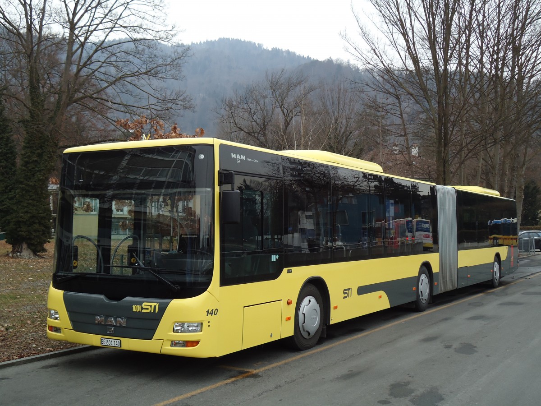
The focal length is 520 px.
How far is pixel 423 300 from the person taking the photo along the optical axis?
41.5ft

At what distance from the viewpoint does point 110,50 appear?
25000 mm

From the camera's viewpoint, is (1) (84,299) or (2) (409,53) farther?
(2) (409,53)

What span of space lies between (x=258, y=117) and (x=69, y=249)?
42561mm

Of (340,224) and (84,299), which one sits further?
(340,224)

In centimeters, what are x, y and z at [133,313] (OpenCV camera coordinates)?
(-164, 132, 623)

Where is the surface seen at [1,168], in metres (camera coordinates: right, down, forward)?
(-17.01, -2.15, 32.81)

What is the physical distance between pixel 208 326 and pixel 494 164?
26.0 meters

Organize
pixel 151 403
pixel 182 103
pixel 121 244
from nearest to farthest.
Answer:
1. pixel 151 403
2. pixel 121 244
3. pixel 182 103

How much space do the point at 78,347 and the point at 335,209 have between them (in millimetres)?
4735

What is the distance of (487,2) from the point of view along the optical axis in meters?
18.6

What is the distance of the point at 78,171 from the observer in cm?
699

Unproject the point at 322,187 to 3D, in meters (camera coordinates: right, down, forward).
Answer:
(0.88, -0.26, 8.80)

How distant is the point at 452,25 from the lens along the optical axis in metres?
19.0

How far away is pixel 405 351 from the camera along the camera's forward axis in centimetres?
809

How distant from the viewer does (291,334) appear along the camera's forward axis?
771cm

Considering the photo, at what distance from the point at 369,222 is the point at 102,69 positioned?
1977cm

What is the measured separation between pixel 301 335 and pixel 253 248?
1.91 m

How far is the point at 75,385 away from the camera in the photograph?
6172 mm

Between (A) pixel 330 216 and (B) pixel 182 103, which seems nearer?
(A) pixel 330 216

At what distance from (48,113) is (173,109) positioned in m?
5.71

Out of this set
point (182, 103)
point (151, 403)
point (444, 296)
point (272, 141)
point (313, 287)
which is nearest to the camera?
point (151, 403)

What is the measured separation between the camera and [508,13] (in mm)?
19484
